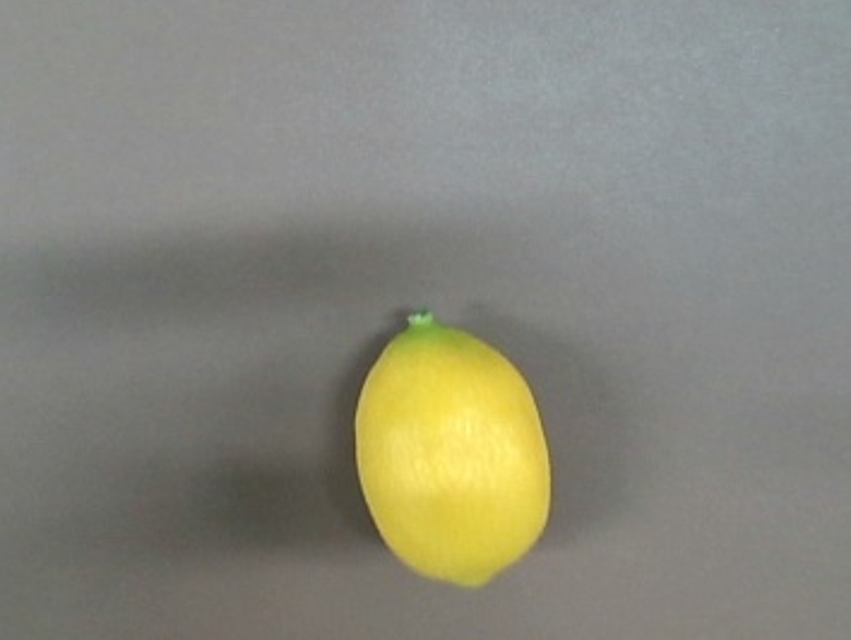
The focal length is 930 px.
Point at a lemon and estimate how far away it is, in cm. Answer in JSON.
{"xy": [453, 465], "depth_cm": 27.2}
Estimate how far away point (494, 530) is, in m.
0.277
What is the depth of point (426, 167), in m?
0.311
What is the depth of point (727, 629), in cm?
33.2
